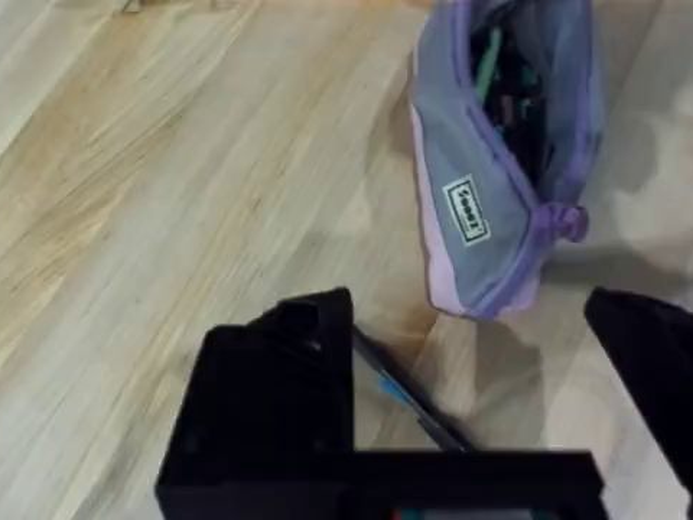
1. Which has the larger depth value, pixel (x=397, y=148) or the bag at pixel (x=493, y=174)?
pixel (x=397, y=148)
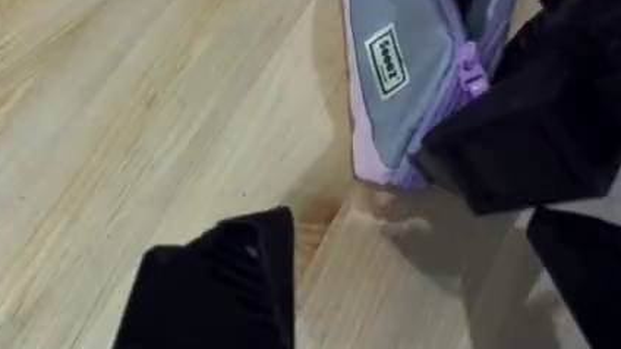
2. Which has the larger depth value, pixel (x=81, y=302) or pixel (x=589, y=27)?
pixel (x=81, y=302)
